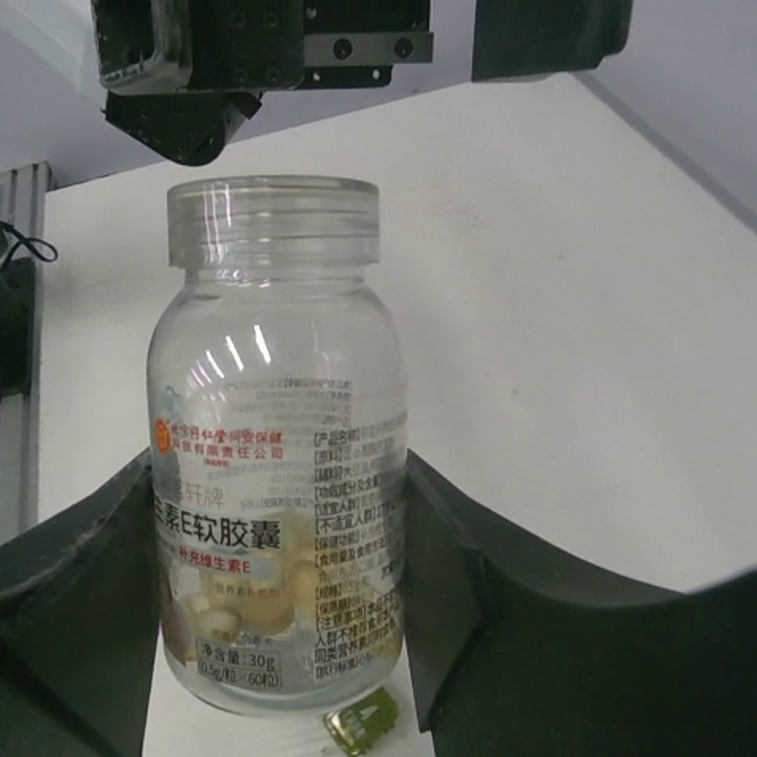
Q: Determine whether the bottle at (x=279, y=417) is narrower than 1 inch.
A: no
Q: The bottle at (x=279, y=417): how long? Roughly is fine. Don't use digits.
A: four inches
